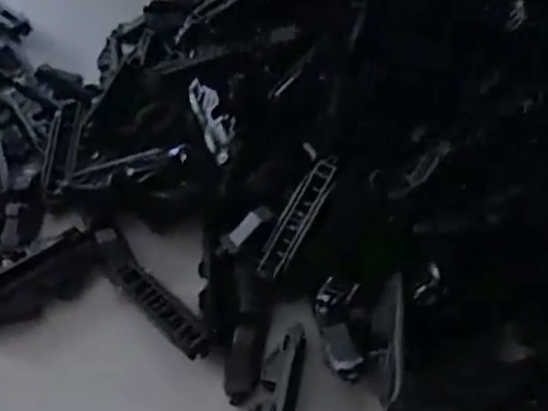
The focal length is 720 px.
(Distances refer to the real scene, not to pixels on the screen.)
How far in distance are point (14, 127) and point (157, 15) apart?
15.7 cm

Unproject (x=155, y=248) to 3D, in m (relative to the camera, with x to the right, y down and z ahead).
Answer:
(-0.072, 0.026, 0.433)

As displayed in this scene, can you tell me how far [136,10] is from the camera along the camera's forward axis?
604 millimetres

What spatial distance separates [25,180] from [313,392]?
23.1 centimetres

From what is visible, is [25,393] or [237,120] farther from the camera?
[237,120]

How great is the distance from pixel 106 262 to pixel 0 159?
4.31 inches

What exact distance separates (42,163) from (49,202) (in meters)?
0.037

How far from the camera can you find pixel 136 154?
45.9 centimetres

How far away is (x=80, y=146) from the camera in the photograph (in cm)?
47.1

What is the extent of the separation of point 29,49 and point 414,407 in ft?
1.293

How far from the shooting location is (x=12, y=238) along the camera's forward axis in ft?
1.438

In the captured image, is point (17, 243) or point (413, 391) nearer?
point (413, 391)

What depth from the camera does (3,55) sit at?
0.551 m

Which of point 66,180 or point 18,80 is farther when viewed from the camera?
point 18,80

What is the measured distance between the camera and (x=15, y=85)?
527 mm

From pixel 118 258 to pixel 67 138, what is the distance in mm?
99

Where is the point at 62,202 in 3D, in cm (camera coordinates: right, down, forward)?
(-13.1, -0.1, 45.0)

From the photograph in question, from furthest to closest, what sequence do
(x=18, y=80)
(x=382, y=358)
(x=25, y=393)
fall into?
(x=18, y=80)
(x=25, y=393)
(x=382, y=358)

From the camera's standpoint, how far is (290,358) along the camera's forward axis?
38.0 cm

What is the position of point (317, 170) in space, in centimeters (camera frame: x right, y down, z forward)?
(2.5, -2.1, 41.7)

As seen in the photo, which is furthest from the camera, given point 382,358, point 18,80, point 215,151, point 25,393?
point 18,80

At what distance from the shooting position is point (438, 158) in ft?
1.479

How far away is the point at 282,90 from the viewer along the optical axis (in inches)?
18.83
